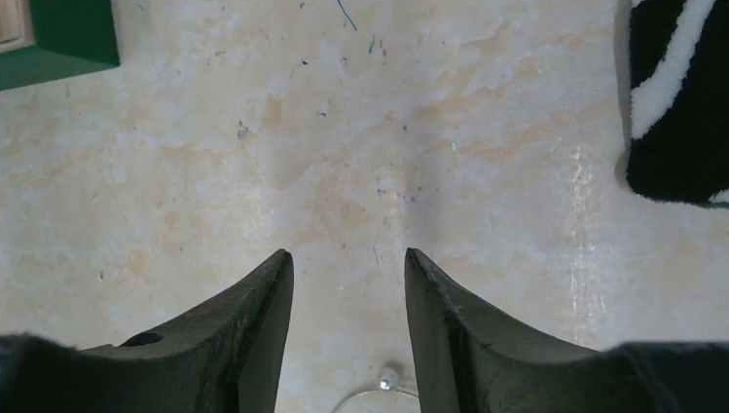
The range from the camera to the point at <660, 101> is 7.8 in.
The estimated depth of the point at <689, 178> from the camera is 7.3 in.
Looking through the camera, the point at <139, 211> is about 12.3 in away.
